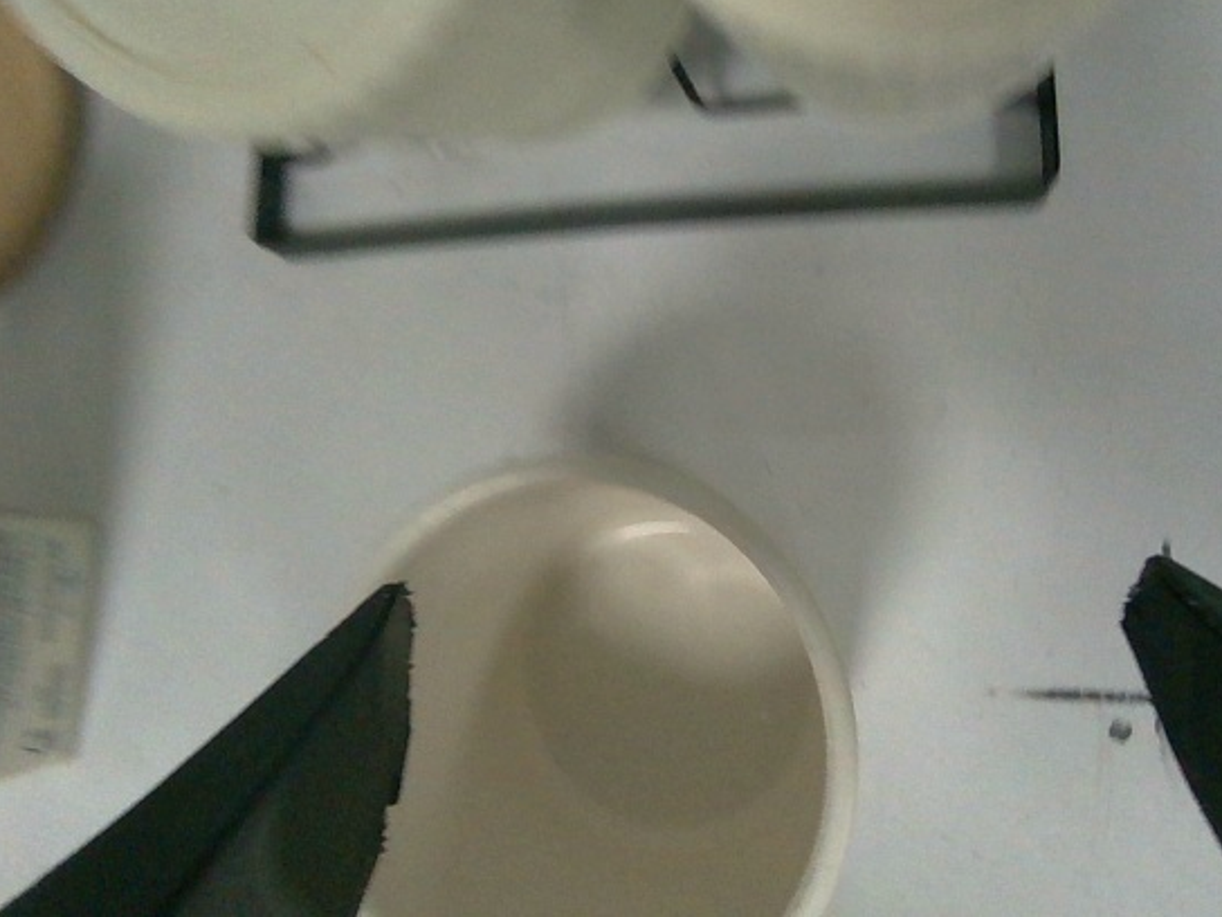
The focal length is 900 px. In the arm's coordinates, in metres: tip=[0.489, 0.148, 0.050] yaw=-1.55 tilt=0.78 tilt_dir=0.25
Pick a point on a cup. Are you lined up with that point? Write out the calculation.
Cup: at (632, 715)
Going straight down, the gripper lands at: (767, 592)
Gap right in the image ≈ -0.043 m
Gap up in the image ≈ -0.030 m
Image right, in the arm's axes = (cos(yaw), sin(yaw)) = (cos(-1.55), sin(-1.55)) = (0.021, -1.000)
Image up, in the arm's axes = (-sin(yaw), cos(yaw)) = (1.000, 0.021)
Move = gap right × image right + gap up × image up = -0.043 × (0.021, -1.000) + (-0.030) × (1.000, 0.021) = (-0.031, 0.042) m
Goal = tip + move = (0.489, 0.148) + (-0.031, 0.042) = (0.458, 0.190) m
Length of the move = √((-0.031)² + 0.042²) = 0.052 m
Lined up (within 0.02 m)? 0.052 ≥ 0.02, so no
